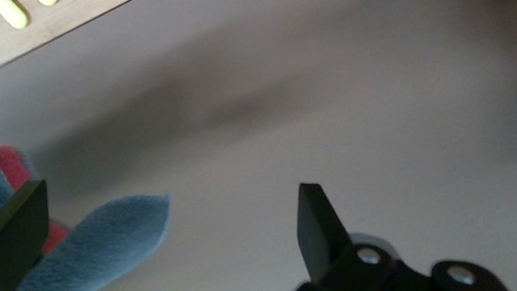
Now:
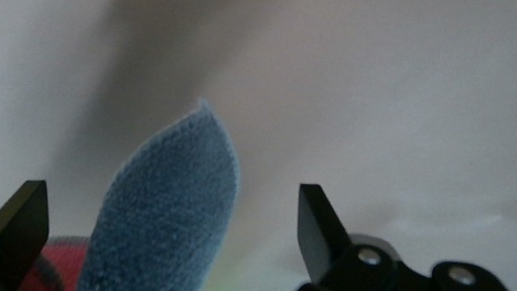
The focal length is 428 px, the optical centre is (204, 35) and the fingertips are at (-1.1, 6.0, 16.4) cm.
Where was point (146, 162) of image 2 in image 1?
[126, 205]
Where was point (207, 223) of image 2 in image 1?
[134, 252]
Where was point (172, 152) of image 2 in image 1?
[140, 208]
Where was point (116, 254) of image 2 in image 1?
[76, 247]
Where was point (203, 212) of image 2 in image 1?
[135, 245]
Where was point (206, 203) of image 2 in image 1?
[139, 242]
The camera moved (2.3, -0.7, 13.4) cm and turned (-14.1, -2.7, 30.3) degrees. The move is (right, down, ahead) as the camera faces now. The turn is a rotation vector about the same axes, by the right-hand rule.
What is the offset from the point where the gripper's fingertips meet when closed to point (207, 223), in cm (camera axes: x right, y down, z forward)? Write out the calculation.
Match in image 1: (134, 252)
Lens distortion: small
Without the rotation = (134, 252) rotated by (14.1, 2.7, -30.3) degrees = (241, 136)
Disparity in y = 136 - 223 = -87 px
Pixels from centre = 136 - 35 = 101 px
Depth = (focal length · move down - pixels from centre · move ahead) / disparity = (428 · (-0.7) - 101 · 13.4) / (-87) = (-299.6 - 1353.4) / (-87) = -1653 / (-87) = 19.0 cm
Right of the camera = (x - centre x) · depth / focal length = (207 - 204) · 19.0 / 428 = 0.1 cm
Down from the camera = (y - centre y) · depth / focal length = (223 - 35) · 19.0 / 428 = 8.3 cm
Offset = (right, down, depth) - fingertips = (0.1, 8.3, 19.0) - (-1.1, 6.0, 16.4) = (1.2, 2.3, 2.6) cm
Would closing now pinch that exact spot? no
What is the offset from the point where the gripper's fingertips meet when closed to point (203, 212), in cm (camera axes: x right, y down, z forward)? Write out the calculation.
Match in image 1: (135, 245)
Lens distortion: small
Without the rotation = (135, 245) rotated by (14.1, 2.7, -30.3) degrees = (239, 131)
Disparity in y = 131 - 212 = -81 px
Pixels from centre = 131 - 35 = 96 px
Depth = (focal length · move down - pixels from centre · move ahead) / disparity = (428 · (-0.7) - 96 · 13.4) / (-81) = (-299.6 - 1286.4) / (-81) = -1586 / (-81) = 19.6 cm
Right of the camera = (x - centre x) · depth / focal length = (203 - 204) · 19.6 / 428 = 0.0 cm
Down from the camera = (y - centre y) · depth / focal length = (212 - 35) · 19.6 / 428 = 8.1 cm
Offset = (right, down, depth) - fingertips = (0.0, 8.1, 19.6) - (-1.1, 6.0, 16.4) = (1.1, 2.1, 3.2) cm
Would closing now pinch that exact spot? no
